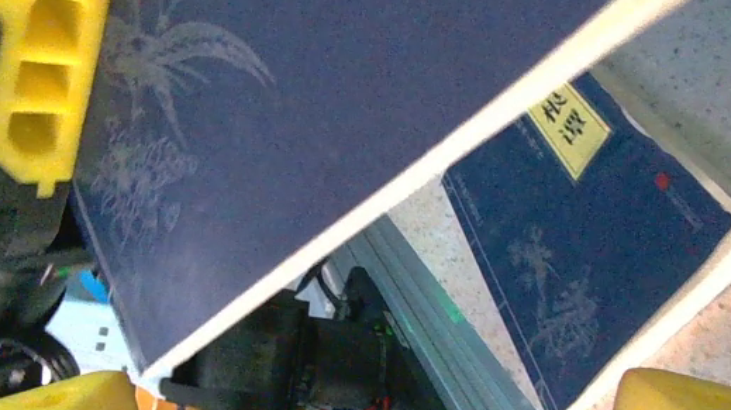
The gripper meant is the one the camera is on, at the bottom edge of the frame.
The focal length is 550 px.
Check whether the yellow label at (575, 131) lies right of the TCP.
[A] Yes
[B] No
[A] Yes
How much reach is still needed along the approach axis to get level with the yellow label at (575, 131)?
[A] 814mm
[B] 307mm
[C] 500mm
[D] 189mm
[D] 189mm
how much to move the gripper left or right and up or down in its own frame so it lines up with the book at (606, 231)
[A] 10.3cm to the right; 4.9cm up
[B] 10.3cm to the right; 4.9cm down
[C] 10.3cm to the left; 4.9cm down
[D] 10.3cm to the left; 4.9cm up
[B] 10.3cm to the right; 4.9cm down
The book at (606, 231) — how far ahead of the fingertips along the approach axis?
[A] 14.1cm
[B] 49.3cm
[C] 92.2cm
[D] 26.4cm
[A] 14.1cm
